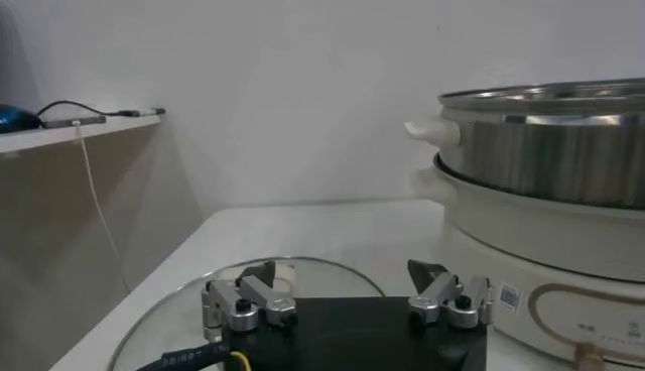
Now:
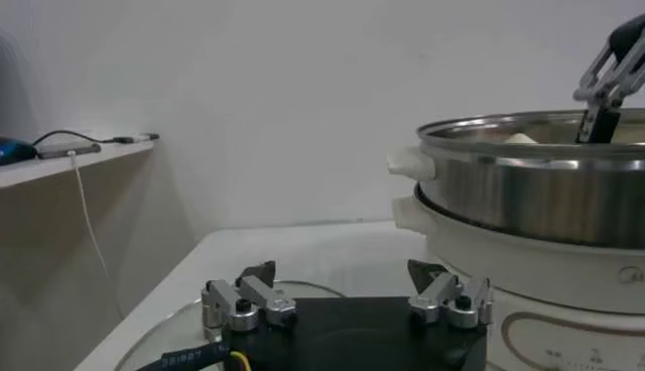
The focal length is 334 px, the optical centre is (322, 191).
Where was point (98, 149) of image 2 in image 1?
[103, 120]
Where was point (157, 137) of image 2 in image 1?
[164, 112]
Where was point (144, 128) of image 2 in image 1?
[151, 102]
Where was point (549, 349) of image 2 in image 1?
[578, 322]
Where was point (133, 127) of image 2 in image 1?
[140, 100]
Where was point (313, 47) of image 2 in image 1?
[325, 17]
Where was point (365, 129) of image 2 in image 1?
[377, 104]
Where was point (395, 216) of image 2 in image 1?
[413, 186]
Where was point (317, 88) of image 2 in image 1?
[329, 60]
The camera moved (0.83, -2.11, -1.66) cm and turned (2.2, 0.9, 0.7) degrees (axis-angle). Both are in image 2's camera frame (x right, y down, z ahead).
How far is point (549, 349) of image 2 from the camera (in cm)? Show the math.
Same point in image 1: (578, 322)
Lens distortion: small
Without the rotation = (578, 322) rotated by (-2.2, -0.9, -0.7) degrees = (575, 332)
Shift in x = 575 - 549 = 26 px
Pixels from centre = 575 - 322 = 253 px
Depth = (focal length · move right - pixels from centre · move ahead) / shift = (334 · 0.83 - 253 · (-1.66)) / 26 = (277.22 - (-419.98)) / 26 = 697.2 / 26 = 26.8 cm
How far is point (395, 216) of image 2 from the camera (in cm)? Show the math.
Same point in image 1: (413, 186)
Lens distortion: small
Without the rotation = (413, 186) rotated by (-2.2, -0.9, -0.7) degrees = (407, 198)
Shift in y = 198 - 216 = -18 px
Pixels from centre = 198 - 191 = 7 px
Depth = (focal length · move down - pixels from centre · move ahead) / shift = (334 · (-2.11) - 7 · (-1.66)) / (-18) = (-704.74 - (-11.62)) / (-18) = -693.12 / (-18) = 38.5 cm
